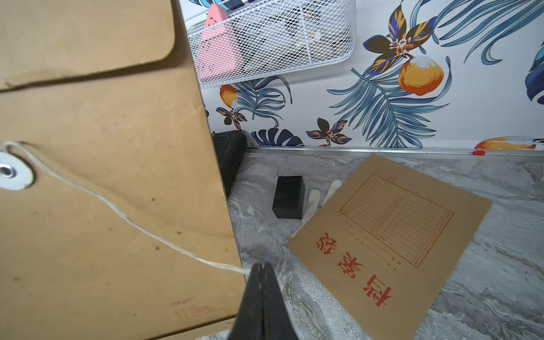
[request] Tell me how wide the small black box near (288, 204) is.
A) 14 inches
B) 30 inches
C) 7 inches
D) 3 inches
[reply] D) 3 inches
[request] In this picture, how far from the camera is the small black box near (288, 204)?
A) 13 inches
B) 19 inches
[reply] B) 19 inches
